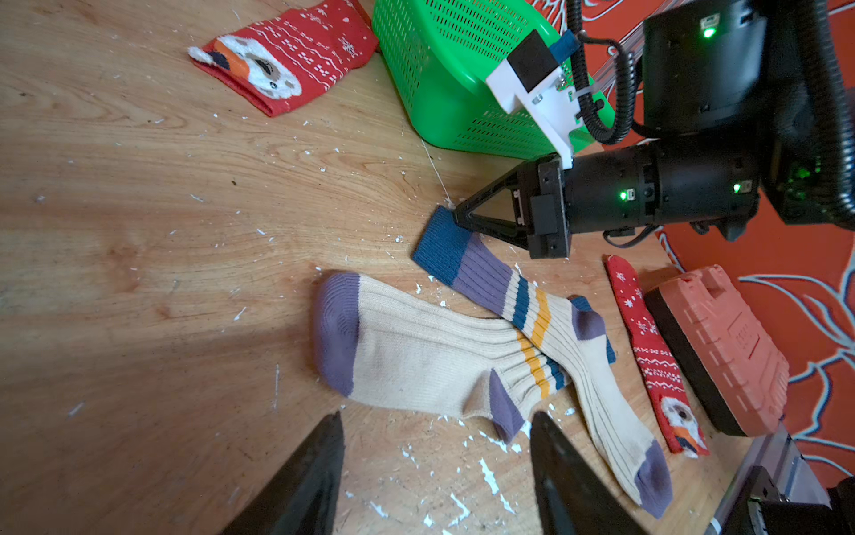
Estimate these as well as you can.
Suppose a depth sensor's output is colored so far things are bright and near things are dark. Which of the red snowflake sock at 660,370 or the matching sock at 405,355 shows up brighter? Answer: the red snowflake sock
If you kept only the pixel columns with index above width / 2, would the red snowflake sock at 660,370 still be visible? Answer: yes
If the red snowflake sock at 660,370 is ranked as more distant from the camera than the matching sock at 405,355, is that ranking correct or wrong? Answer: correct
